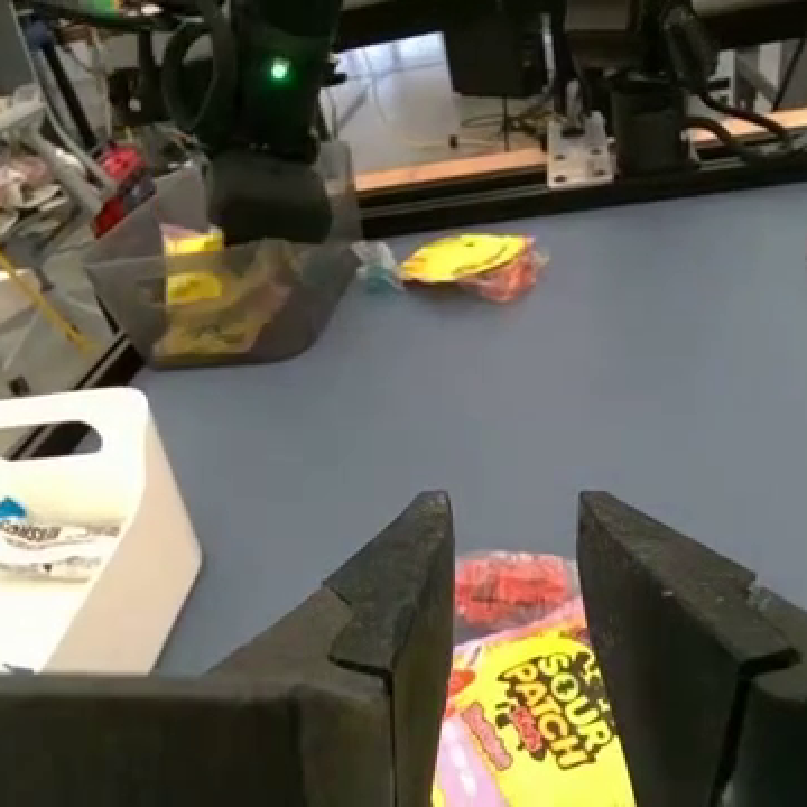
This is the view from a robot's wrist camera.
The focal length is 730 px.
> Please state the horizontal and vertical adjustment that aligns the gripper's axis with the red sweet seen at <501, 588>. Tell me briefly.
Shift 0.3 inches right and 3.9 inches down.
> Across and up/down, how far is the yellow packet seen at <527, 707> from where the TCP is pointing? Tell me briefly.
About 0.5 inches right and 4.3 inches down.
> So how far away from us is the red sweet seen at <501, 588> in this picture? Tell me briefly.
Somewhere near 10.7 inches.
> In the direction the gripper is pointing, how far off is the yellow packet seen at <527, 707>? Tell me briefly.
3.4 inches ahead.
